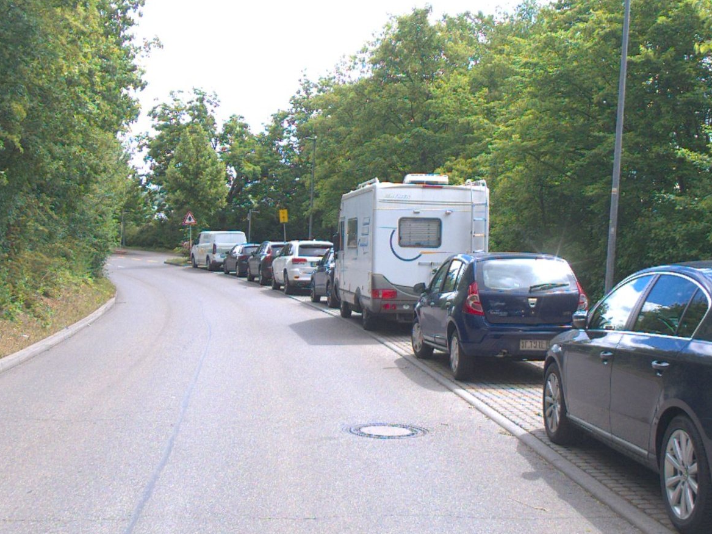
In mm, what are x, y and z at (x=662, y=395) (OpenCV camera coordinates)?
(1842, 737, 5966)

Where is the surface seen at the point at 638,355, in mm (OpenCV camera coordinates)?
(1836, 548, 6449)

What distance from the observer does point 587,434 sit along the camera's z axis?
801 centimetres

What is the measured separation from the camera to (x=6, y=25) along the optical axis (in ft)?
41.1

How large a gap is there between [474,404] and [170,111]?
2617 inches

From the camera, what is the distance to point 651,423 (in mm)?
6068

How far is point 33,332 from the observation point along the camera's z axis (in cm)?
1671

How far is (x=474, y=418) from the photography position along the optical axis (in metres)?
9.46

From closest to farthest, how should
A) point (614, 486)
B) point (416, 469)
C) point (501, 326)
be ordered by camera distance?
point (614, 486) < point (416, 469) < point (501, 326)

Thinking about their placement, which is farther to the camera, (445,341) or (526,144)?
(526,144)

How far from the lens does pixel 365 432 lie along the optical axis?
873cm

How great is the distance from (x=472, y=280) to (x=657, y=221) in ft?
24.8

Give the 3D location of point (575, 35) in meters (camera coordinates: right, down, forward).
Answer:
(4.77, -4.81, 21.53)

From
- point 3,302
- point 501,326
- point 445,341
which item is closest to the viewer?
point 501,326

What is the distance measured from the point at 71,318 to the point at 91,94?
4936 millimetres

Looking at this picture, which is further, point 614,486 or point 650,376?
point 614,486

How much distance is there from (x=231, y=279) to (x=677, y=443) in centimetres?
3945

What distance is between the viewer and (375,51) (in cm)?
4563

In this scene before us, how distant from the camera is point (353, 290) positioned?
20850mm

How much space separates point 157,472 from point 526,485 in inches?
102

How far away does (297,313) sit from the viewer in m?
25.1

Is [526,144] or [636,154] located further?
[526,144]

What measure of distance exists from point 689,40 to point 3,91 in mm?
12837
